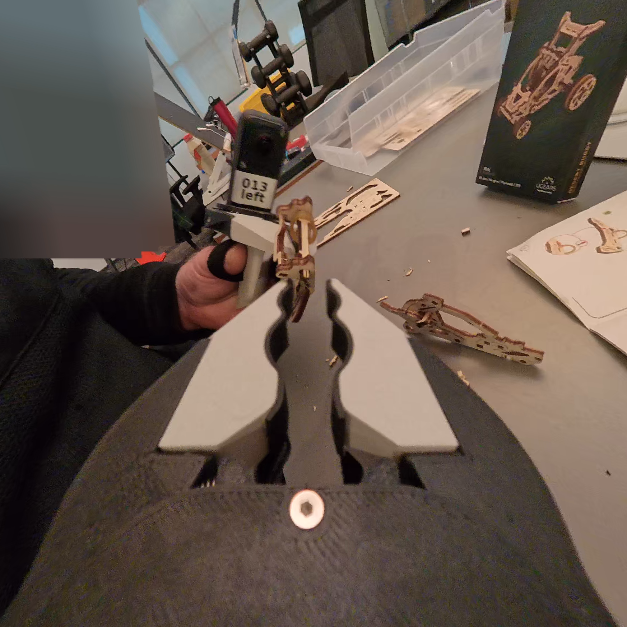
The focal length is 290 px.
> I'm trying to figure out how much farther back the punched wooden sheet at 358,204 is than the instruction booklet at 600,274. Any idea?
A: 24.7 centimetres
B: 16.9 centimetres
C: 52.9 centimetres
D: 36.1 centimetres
A
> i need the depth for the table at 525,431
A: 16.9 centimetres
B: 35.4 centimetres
A
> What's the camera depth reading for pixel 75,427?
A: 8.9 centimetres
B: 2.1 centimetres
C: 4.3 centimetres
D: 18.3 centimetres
D
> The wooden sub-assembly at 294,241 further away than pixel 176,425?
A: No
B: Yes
B
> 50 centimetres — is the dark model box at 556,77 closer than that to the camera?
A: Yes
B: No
A
